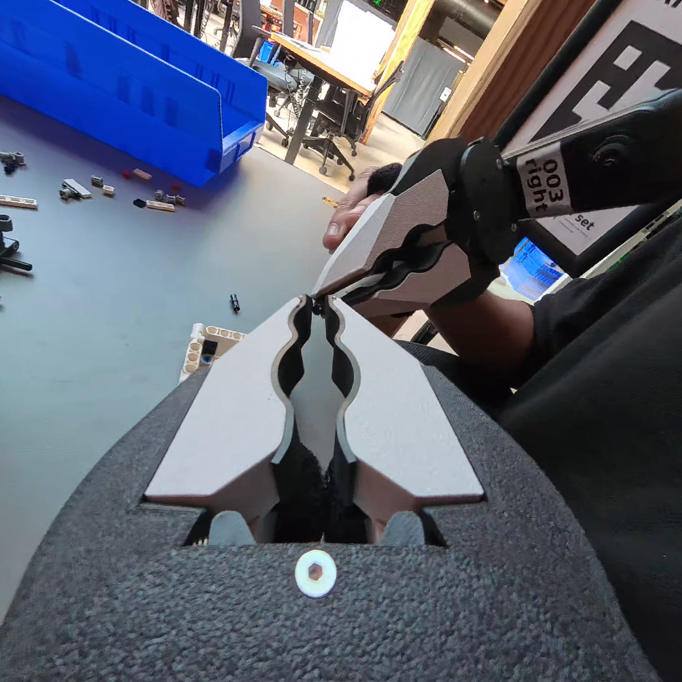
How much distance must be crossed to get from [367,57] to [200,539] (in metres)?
4.293

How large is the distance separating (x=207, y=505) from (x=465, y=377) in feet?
1.284

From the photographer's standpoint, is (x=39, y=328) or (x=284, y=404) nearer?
(x=284, y=404)

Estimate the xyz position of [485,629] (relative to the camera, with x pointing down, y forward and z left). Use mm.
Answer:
(38, 46, -19)

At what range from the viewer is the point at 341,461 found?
7.4cm

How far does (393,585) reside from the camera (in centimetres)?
4.9

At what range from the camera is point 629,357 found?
24.5cm

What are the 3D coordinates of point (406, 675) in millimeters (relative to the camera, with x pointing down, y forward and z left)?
(40, 42, -8)

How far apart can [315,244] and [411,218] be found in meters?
0.258

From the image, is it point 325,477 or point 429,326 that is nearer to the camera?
point 325,477

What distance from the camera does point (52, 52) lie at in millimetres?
294

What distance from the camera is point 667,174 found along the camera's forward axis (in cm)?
15.5

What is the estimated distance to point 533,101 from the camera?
19.88 inches

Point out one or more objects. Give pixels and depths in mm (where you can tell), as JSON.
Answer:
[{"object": "small black Lego pin", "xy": [316, 311]}, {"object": "blue bin", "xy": [92, 65], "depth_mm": 299}, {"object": "spare black pin", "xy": [234, 302], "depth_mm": 268}]

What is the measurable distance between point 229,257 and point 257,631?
311 mm

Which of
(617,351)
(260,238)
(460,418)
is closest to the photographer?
(460,418)

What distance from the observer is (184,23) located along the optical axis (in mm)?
3626

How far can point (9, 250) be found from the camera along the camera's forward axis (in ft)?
0.661
